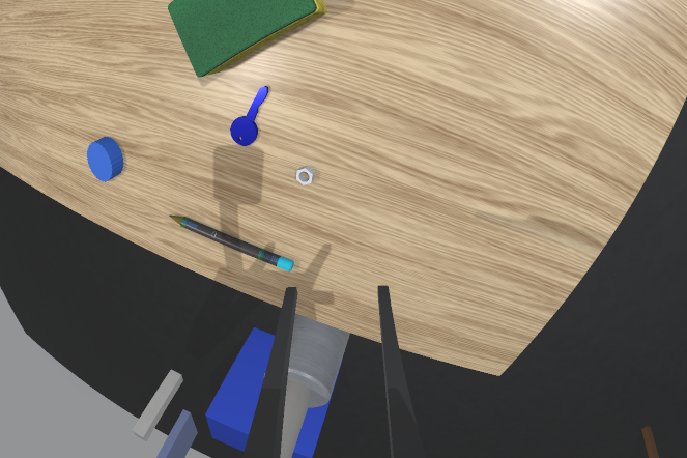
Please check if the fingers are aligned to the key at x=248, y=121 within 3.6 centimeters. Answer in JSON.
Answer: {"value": false}
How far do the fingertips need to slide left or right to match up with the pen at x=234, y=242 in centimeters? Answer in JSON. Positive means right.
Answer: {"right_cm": -10.5}
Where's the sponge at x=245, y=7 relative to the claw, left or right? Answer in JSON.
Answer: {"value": "left"}
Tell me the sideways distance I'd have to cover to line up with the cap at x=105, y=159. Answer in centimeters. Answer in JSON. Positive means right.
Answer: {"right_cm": -24.7}
